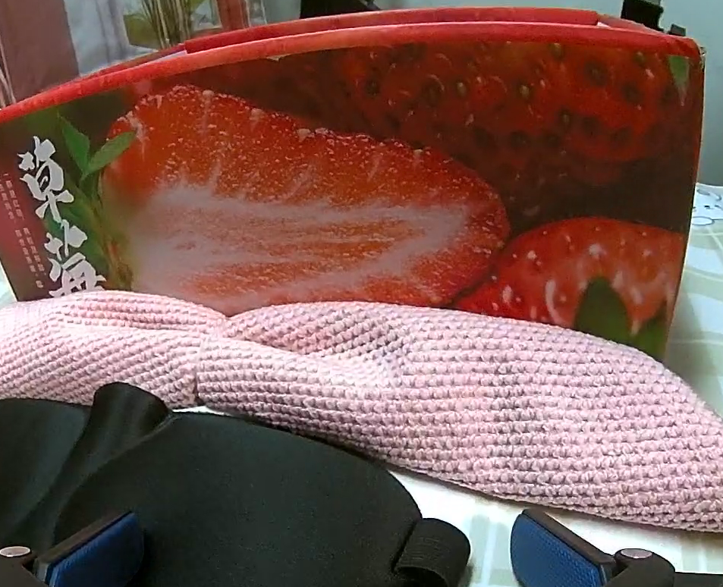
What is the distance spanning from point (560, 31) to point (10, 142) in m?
0.22

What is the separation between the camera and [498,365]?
16.9 cm

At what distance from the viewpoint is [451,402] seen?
0.17 meters

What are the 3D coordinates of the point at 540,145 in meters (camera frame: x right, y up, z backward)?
(0.053, 0.045, -0.158)

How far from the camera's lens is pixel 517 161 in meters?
0.16

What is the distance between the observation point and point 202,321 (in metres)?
0.21

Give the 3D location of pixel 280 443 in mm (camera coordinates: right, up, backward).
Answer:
(-26, -48, -176)

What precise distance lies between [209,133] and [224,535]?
13.1 cm

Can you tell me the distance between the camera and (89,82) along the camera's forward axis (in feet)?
0.62

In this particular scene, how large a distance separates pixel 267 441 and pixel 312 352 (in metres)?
0.04

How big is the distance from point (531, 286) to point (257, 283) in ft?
0.33

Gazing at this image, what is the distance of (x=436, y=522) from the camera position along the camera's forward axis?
0.486ft

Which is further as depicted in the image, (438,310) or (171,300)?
(171,300)

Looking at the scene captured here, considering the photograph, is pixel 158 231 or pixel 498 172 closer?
pixel 498 172

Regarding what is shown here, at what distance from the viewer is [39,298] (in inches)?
10.20

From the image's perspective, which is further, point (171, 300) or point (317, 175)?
point (171, 300)

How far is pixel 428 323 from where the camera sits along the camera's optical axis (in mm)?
181
